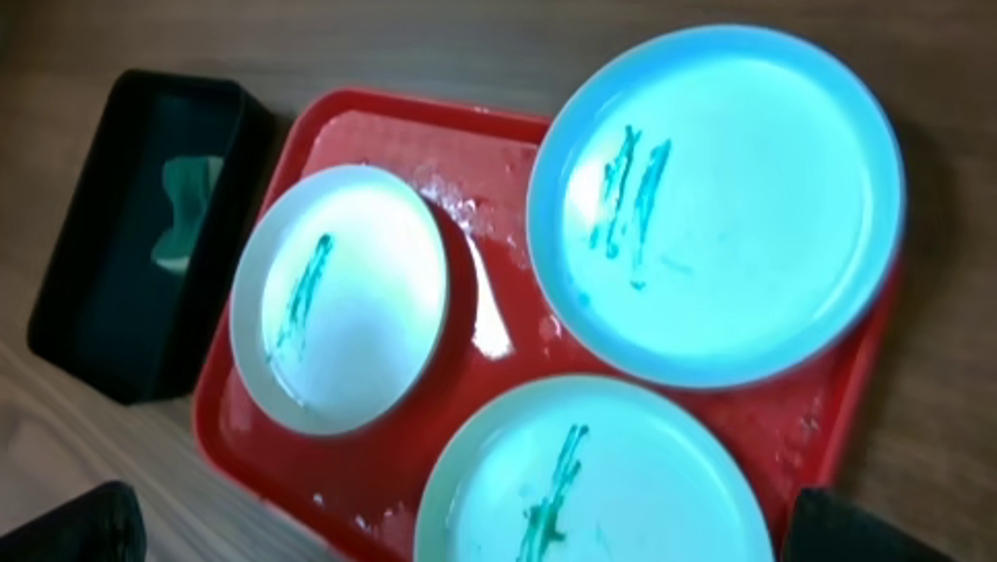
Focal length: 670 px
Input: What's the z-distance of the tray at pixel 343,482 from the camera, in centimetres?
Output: Around 44.3 centimetres.
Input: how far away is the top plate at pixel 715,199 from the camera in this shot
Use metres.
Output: Somewhere near 0.352 metres.
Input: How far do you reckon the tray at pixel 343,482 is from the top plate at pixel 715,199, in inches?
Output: It comes to 11.5 inches.
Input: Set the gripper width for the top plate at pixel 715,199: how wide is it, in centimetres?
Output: 18.4 centimetres wide.
